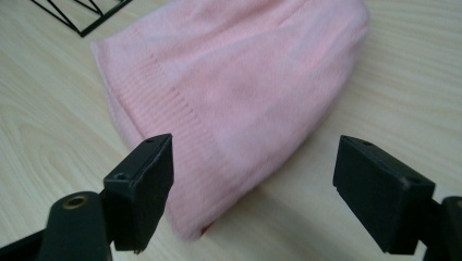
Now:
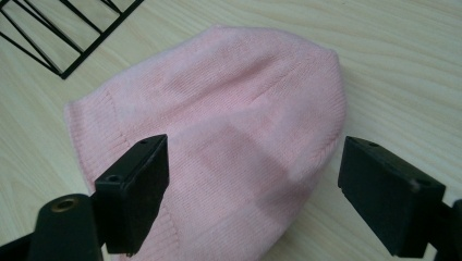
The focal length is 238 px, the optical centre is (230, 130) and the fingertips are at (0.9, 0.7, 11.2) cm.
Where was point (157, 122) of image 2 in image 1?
[187, 46]
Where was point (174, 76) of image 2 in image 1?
[206, 5]
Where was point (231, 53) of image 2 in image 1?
out of view
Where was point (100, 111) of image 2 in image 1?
[128, 43]
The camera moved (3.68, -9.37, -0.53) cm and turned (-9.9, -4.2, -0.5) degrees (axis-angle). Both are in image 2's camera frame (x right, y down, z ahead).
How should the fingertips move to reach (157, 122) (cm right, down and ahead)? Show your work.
Match in image 1: (187, 46)
Lens distortion: small
With the camera's turn undone = (187, 46) rotated by (9.9, 4.2, 0.5) degrees = (203, -3)
Shift in y = -3 - 122 = -125 px
Pixels from centre = -3 - 130 = -133 px
Depth = (focal length * move down - pixels from centre * move ahead) / shift = (238 * (-9.37) - (-133) * (-0.53)) / (-125) = (-2230.06 - 70.49) / (-125) = -2300.55 / (-125) = 18.4 cm
Right of the camera = (x - centre x) * depth / focal length = (157 - 230) * 18.4 / 238 = -5.6 cm
Down from the camera = (y - centre y) * depth / focal length = (122 - 130) * 18.4 / 238 = -0.6 cm
From the fingertips = (right, down, depth) - fingertips = (-5.6, -0.6, 18.4) - (0.9, 0.7, 11.2) = (-6.5, -1.3, 7.2) cm
Is that point where the fingertips would close? no
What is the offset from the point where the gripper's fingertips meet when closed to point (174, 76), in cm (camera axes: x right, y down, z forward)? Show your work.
Match in image 1: (206, 5)
Lens distortion: small
With the camera's turn undone = (206, 5) rotated by (9.9, 4.2, 0.5) degrees = (223, -53)
Shift in y = -53 - 76 = -129 px
Pixels from centre = -53 - 130 = -183 px
Depth = (focal length * move down - pixels from centre * move ahead) / shift = (238 * (-9.37) - (-183) * (-0.53)) / (-129) = (-2230.06 - 96.99) / (-129) = -2327.05 / (-129) = 18.0 cm
Right of the camera = (x - centre x) * depth / focal length = (174 - 230) * 18.0 / 238 = -4.2 cm
Down from the camera = (y - centre y) * depth / focal length = (76 - 130) * 18.0 / 238 = -4.1 cm
From the fingertips = (right, down, depth) - fingertips = (-4.2, -4.1, 18.0) - (0.9, 0.7, 11.2) = (-5.1, -4.8, 6.8) cm
Is that point where the fingertips would close? no
